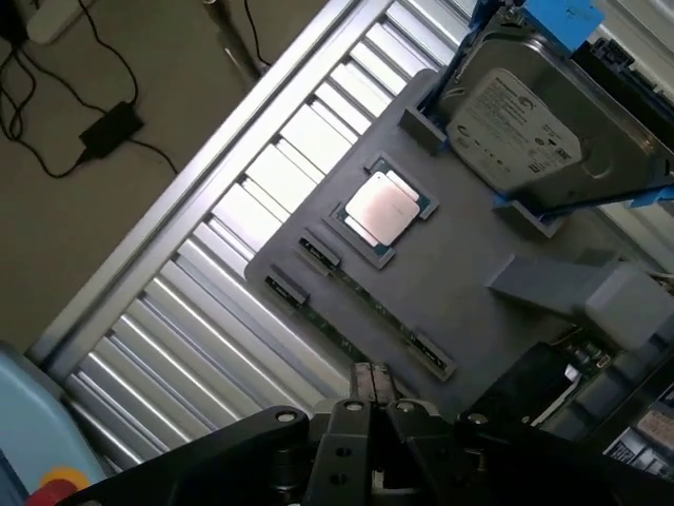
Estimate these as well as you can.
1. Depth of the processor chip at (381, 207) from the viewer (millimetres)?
291 mm
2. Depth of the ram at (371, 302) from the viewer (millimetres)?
306 mm
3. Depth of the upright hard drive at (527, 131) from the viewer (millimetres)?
207 mm
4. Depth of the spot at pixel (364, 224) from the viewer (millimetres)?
292 mm
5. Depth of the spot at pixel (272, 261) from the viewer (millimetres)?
310 mm
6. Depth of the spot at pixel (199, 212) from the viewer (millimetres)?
318 mm
